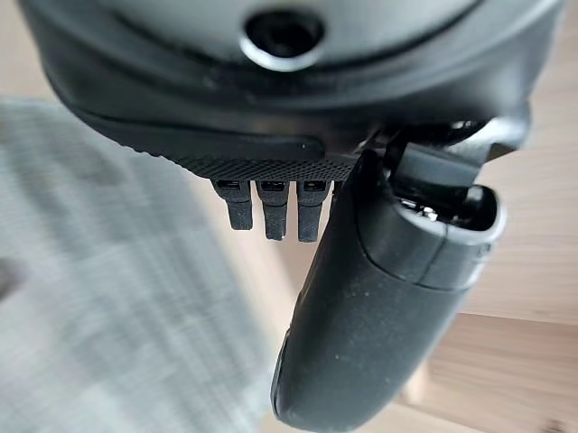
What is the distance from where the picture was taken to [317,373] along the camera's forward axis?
0.244 feet

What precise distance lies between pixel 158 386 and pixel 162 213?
0.34 meters

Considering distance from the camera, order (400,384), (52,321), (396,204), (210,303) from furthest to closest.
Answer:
1. (210,303)
2. (52,321)
3. (400,384)
4. (396,204)

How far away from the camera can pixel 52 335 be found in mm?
423

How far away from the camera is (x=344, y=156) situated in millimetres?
72

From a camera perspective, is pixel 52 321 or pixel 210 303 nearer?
pixel 52 321

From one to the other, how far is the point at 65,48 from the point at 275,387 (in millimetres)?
102

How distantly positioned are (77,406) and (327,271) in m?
0.60

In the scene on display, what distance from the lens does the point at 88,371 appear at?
1.494 ft

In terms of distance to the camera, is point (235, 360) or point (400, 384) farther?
point (235, 360)

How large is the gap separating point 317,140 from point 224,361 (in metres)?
0.70

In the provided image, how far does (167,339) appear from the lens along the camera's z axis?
549mm

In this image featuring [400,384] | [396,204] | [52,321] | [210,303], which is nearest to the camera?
[396,204]

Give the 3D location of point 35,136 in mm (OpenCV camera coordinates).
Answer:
(-398, -136, 407)

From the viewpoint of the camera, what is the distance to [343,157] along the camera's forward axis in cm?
7.4

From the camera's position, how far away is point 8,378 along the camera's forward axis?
1.260ft

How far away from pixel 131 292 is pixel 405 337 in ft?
1.83

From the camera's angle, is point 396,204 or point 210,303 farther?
point 210,303

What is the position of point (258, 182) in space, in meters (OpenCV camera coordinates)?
(-0.019, -0.020, 0.122)

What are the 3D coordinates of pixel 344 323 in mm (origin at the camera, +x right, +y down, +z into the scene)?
(10, 23, 65)

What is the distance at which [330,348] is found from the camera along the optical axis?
0.227ft

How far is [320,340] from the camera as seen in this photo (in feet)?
0.23
